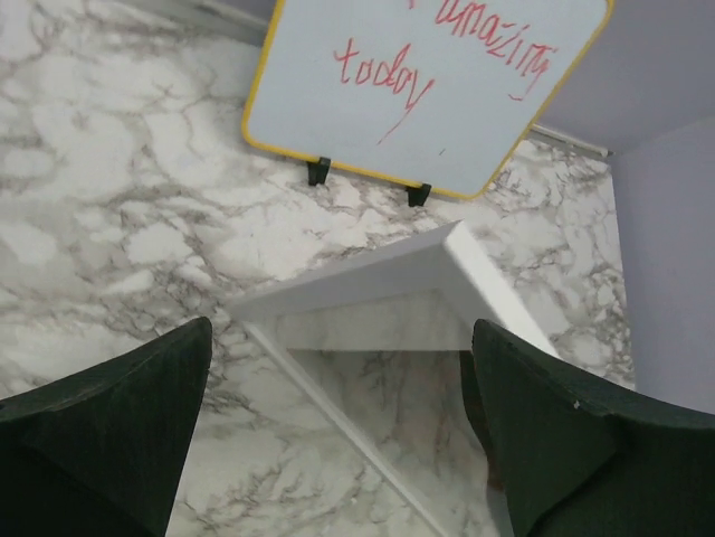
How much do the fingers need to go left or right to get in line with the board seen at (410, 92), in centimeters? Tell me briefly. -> Close to 6.1 centimeters to the right.
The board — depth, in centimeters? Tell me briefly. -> Its depth is about 48.0 centimeters.
